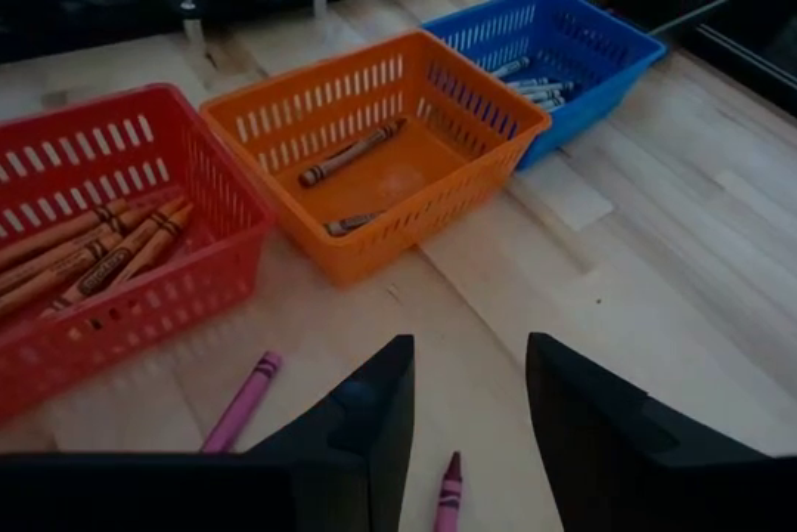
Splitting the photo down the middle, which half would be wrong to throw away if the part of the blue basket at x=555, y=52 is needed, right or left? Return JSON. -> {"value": "right"}
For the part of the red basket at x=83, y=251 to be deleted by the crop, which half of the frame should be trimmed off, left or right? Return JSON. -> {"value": "left"}
